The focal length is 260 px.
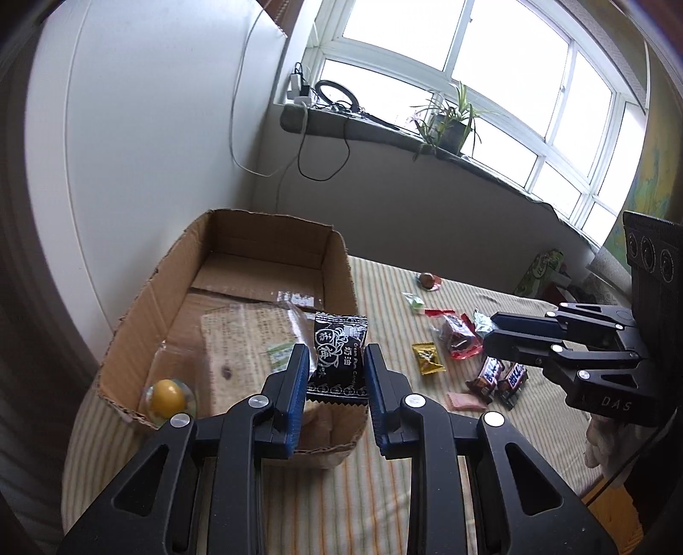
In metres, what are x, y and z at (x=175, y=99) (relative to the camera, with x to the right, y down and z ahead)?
(-0.174, -0.199, 0.190)

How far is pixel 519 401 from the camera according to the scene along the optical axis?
0.25 m

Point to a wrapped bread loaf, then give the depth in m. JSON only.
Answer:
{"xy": [248, 342], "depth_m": 0.182}

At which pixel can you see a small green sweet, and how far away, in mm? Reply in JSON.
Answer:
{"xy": [414, 301], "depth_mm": 339}

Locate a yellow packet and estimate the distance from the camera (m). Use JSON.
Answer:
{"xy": [429, 359], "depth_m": 0.264}

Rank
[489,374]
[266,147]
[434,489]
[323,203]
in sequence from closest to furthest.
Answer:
1. [434,489]
2. [489,374]
3. [266,147]
4. [323,203]

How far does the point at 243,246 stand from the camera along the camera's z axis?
321 mm

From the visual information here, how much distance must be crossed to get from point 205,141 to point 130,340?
30.7 centimetres

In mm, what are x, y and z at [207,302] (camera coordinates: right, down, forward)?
(-134, 19, 250)

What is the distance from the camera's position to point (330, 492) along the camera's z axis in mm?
143

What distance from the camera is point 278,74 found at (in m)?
0.52

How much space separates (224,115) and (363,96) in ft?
3.82

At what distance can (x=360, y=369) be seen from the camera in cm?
11.7

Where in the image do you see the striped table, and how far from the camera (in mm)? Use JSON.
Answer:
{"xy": [384, 491], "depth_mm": 149}

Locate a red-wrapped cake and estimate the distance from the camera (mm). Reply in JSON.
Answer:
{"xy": [459, 337], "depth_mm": 279}

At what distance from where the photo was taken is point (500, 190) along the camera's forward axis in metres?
0.70

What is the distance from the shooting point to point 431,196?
28.54 inches

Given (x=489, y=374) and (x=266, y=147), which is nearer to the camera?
(x=489, y=374)

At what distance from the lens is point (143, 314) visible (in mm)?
163

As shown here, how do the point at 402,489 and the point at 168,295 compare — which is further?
the point at 168,295

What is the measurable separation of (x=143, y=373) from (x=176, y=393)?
4.0cm

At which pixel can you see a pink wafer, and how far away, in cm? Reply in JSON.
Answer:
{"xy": [463, 401], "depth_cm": 23.2}

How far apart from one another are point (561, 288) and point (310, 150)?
1.12 m
